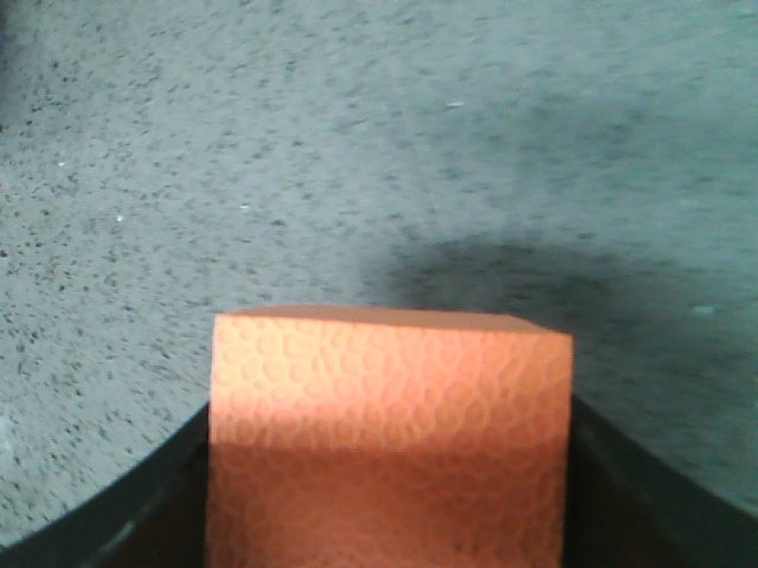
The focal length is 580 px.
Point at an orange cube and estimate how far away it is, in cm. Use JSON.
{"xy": [385, 438], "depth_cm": 8.5}
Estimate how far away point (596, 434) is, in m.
0.084
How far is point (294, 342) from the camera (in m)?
0.087
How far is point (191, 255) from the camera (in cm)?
22.5
